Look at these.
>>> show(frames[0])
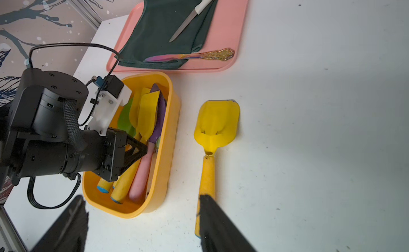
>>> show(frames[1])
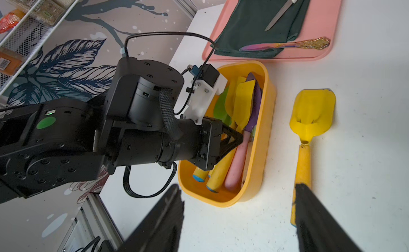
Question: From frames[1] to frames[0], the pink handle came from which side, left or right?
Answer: right

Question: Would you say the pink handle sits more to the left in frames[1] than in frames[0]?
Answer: no

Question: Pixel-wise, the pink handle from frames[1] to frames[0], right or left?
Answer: left

